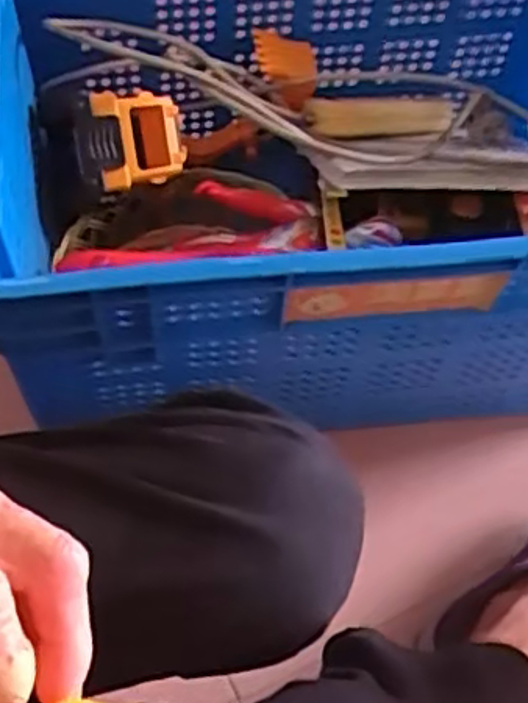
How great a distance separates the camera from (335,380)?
0.762 m

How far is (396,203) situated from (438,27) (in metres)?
0.226

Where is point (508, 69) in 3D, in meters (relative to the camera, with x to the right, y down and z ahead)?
(0.244, -0.284, 0.956)

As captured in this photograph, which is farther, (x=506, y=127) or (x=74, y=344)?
(x=506, y=127)

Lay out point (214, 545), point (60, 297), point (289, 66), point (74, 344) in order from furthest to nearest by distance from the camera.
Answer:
point (289, 66), point (74, 344), point (60, 297), point (214, 545)

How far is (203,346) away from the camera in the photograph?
0.675 meters

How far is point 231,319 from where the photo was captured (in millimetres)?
643

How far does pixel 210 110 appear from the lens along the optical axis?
3.073 ft

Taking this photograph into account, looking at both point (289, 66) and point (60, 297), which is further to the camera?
point (289, 66)

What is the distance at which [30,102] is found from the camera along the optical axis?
2.568ft

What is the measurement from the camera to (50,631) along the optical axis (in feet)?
0.871

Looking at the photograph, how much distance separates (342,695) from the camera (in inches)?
15.03

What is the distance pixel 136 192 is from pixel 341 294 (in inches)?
13.42

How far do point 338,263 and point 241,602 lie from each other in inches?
10.90

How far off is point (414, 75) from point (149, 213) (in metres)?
0.304

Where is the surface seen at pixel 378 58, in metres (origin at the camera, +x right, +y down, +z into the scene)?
(0.112, -0.291, 0.929)

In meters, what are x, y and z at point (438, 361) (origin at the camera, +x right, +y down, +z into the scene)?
(0.138, 0.009, 0.747)

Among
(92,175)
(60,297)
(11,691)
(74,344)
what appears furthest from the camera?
(92,175)

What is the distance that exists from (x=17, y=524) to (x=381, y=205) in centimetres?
59.1

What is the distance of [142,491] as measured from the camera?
0.351 metres

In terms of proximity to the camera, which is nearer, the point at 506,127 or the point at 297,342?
the point at 297,342

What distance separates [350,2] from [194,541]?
2.192 ft

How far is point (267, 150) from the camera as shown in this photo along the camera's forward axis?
92.8 centimetres
